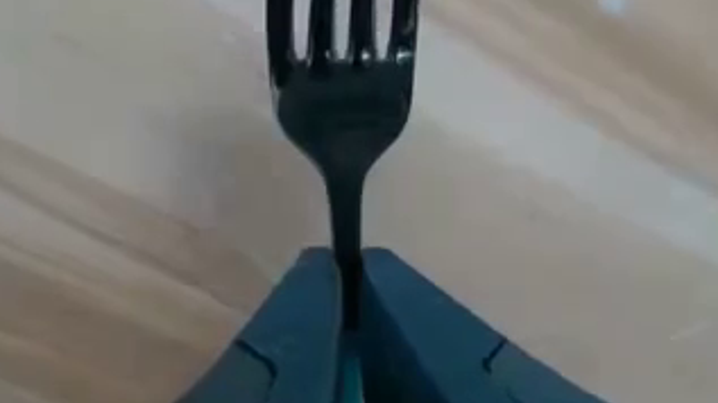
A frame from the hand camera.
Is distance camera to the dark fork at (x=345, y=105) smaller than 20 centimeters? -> yes
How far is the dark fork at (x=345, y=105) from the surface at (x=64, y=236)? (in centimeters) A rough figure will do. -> approx. 5 centimeters
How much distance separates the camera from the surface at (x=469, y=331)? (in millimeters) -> approx. 80 millimeters
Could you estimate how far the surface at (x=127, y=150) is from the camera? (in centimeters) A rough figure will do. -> approx. 12 centimeters
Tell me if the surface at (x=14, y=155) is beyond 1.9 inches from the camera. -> yes
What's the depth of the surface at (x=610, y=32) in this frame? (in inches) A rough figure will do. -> approx. 5 inches
